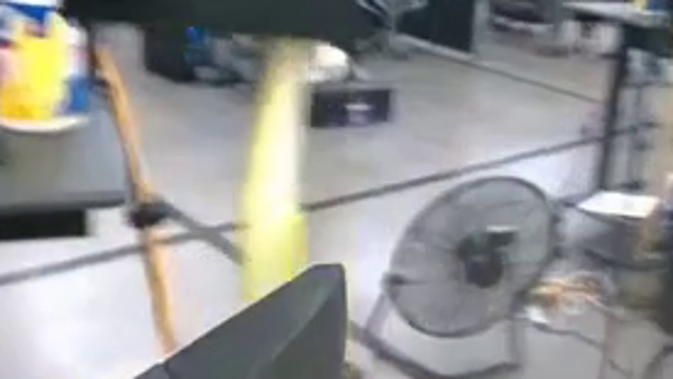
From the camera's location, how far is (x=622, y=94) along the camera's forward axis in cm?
334.5

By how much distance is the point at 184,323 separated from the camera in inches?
103.19

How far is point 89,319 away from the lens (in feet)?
8.67

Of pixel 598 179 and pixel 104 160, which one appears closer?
pixel 104 160

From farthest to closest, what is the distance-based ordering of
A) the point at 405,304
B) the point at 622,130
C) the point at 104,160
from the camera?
the point at 622,130 > the point at 405,304 > the point at 104,160

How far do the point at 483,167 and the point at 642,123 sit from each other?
3.327ft

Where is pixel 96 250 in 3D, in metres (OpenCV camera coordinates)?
(-0.860, 0.221, 3.092)

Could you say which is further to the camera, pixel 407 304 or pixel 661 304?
pixel 661 304

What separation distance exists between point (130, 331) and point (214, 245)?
65.9 centimetres

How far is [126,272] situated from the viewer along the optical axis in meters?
2.94

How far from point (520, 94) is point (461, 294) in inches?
143.67

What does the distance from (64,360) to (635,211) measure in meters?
2.10

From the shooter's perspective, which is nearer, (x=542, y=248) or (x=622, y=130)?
(x=542, y=248)

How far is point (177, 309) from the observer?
106.47 inches

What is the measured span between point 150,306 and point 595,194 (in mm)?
1914

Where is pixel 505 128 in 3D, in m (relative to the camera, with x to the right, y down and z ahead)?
(1.077, -0.387, 4.910)

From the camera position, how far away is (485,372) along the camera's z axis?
238.0cm

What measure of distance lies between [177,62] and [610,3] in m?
3.29

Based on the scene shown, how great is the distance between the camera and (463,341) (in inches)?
99.84

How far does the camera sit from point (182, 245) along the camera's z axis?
316.9cm

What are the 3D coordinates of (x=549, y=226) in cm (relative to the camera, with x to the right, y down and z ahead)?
(65.7, 11.3, 237.2)

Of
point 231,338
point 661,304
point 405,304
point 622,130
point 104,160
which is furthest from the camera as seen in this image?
point 622,130

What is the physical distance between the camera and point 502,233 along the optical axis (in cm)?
227.9
